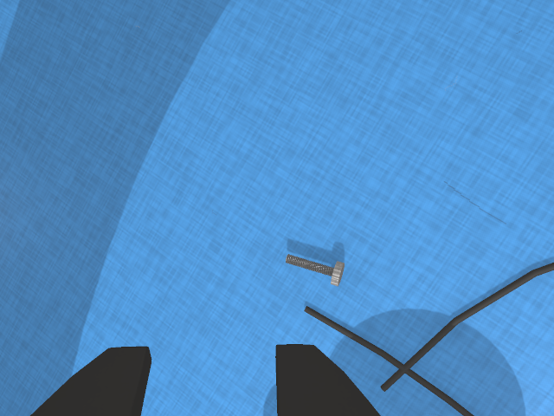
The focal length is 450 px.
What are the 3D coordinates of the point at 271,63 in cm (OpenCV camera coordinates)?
(-0.3, -7.7, 23.9)

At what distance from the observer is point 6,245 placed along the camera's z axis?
29.0 cm

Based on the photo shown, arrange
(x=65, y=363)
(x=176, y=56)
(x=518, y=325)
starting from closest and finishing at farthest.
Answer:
(x=518, y=325) → (x=176, y=56) → (x=65, y=363)

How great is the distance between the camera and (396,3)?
0.725 ft

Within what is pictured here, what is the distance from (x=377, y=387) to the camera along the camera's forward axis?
0.222 meters

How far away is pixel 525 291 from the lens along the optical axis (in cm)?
20.4

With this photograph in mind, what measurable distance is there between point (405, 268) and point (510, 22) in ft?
0.408

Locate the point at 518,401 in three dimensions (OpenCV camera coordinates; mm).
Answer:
(110, 89, 204)

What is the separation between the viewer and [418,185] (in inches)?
8.56

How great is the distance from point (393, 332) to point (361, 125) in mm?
104

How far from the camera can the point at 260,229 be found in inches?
9.46

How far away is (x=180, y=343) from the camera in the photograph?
0.253m

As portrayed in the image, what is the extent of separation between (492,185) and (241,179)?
0.410ft

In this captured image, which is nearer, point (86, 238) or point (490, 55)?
point (490, 55)

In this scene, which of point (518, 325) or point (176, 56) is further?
point (176, 56)

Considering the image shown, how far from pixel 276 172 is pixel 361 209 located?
0.160 ft

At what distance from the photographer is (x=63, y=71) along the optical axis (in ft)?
0.911
